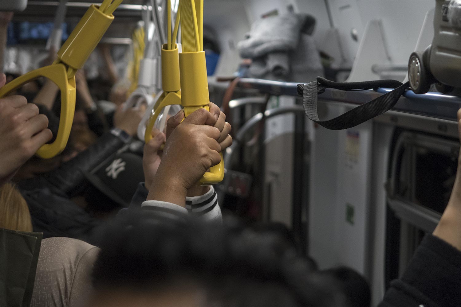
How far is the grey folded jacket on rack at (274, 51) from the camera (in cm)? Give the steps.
Endpoints: (236, 48), (317, 48)
Physical span ≈ 35.0 cm
Span in pixels = 317 - 236 = 81 px
Focal length ≈ 430 px
Distance from the camera = focal length · physical span / span in pixels = 430 · 35.0 / 81 = 185.8 cm
